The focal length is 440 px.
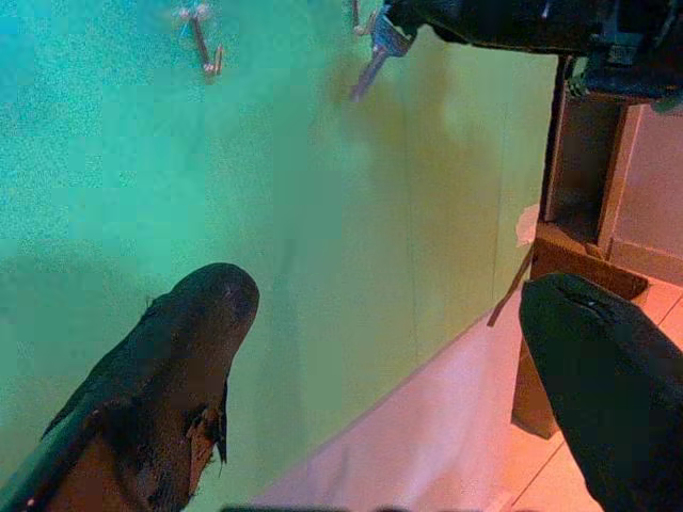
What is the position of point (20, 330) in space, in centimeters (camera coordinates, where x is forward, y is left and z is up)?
(17.0, 12.8, -3.0)

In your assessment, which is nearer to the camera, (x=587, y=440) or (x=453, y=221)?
(x=587, y=440)

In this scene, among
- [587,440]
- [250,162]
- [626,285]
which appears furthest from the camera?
[626,285]

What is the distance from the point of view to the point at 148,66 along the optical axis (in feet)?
0.559

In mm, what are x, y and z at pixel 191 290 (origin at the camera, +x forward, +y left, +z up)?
(83, 30, -7)

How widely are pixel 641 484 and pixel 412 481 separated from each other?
450 mm

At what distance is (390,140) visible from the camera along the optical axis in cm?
26.9

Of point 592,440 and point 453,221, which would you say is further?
point 453,221

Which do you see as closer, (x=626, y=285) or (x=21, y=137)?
(x=21, y=137)

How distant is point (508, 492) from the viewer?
0.735m

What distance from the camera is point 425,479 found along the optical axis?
482mm

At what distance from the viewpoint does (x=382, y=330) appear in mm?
332

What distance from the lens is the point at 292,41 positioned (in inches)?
8.09

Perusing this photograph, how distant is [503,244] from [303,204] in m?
0.248

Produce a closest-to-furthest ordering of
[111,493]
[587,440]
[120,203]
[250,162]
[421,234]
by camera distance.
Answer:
1. [111,493]
2. [587,440]
3. [120,203]
4. [250,162]
5. [421,234]

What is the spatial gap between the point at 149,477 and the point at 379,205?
0.236 meters

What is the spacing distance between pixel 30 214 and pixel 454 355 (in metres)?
0.366

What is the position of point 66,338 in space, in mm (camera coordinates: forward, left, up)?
(182, 117, -35)

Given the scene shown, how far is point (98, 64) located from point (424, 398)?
37.0 centimetres

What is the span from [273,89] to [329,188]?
64 millimetres

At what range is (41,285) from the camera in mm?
170

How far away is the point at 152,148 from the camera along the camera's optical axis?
18.1 cm

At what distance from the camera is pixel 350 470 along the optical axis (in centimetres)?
37.2
